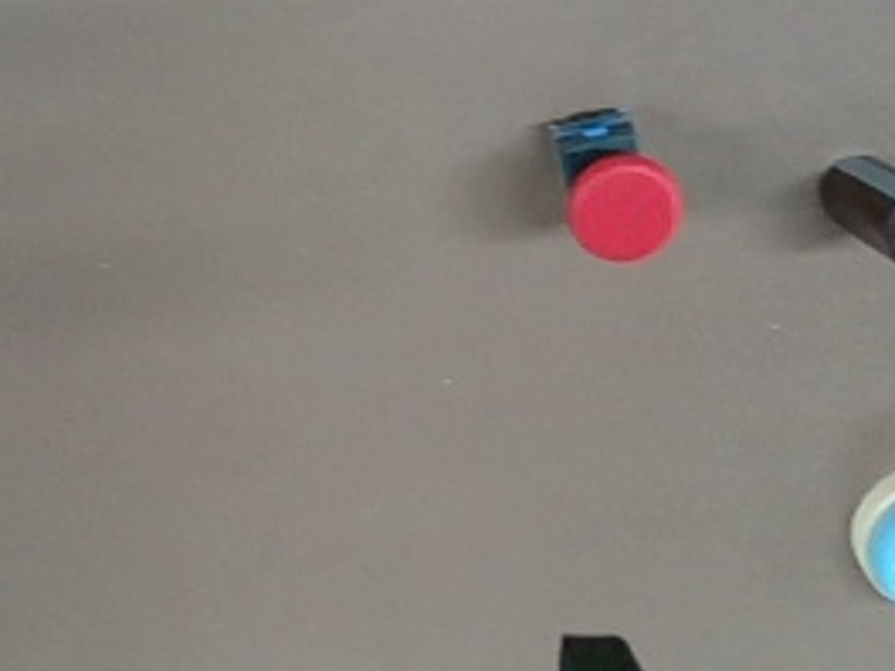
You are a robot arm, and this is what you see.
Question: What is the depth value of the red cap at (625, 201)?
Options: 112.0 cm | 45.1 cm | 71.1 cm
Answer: 45.1 cm

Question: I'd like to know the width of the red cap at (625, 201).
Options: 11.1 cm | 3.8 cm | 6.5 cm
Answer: 3.8 cm

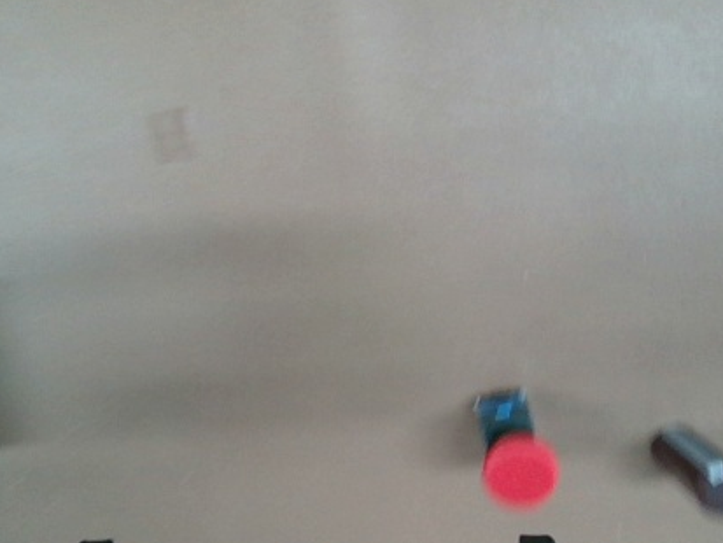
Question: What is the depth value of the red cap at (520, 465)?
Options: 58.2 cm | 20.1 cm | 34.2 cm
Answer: 34.2 cm

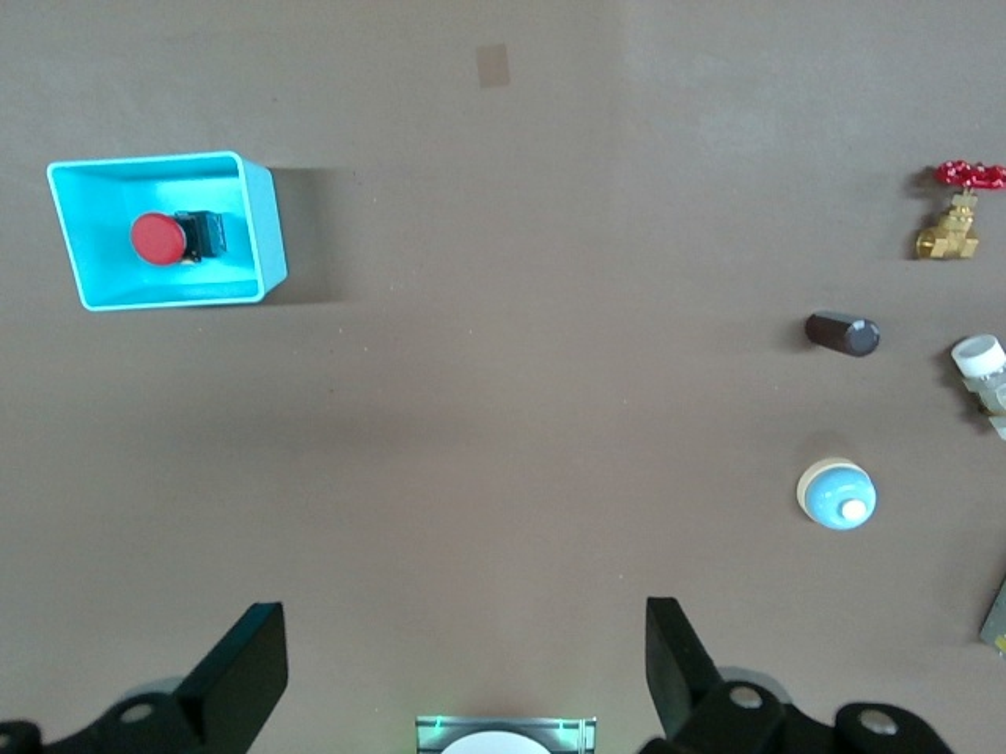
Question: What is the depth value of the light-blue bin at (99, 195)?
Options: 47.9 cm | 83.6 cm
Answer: 47.9 cm

